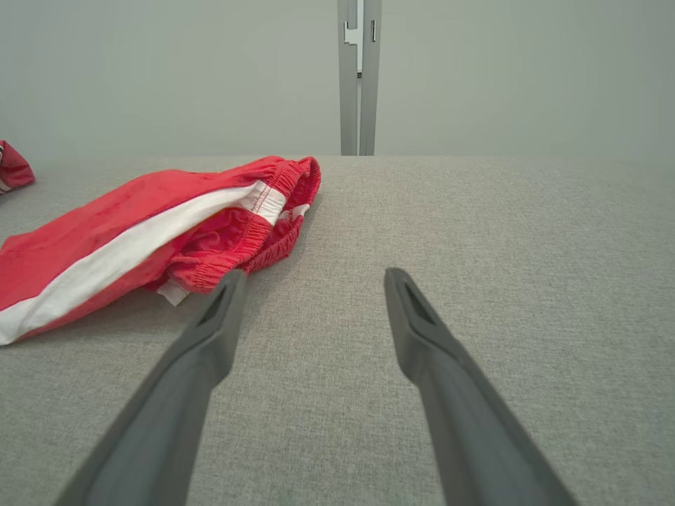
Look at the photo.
**Question:** Is distance camera to the bunched waistband at (232,245) smaller than 20 inches?
**Answer:** Yes

**Question:** How far do you reckon the bunched waistband at (232,245) is from the surface at (91,358)? Roughly is fine.
**Answer:** 5 inches

**Question:** What depth would a depth sensor at the camera report for the surface at (73,393)? Roughly is fine.
**Answer:** 8 inches

**Question:** How far back from the lens is the surface at (494,166)? Roughly is fine.
**Answer:** 17 inches

**Question:** How far is the surface at (580,121) from where the picture was taken? Roughly is fine.
**Answer:** 28 inches

**Question:** What is the depth value of the surface at (71,365)? Roughly is fine.
**Answer:** 8 inches

**Question:** Say which is nearer to the lens: the surface at (91,358) or the surface at (36,429).
**Answer:** The surface at (36,429)

**Question:** Where along the depth axis is the surface at (482,304), counting from the camera? Roughly is fine.
**Answer:** 10 inches

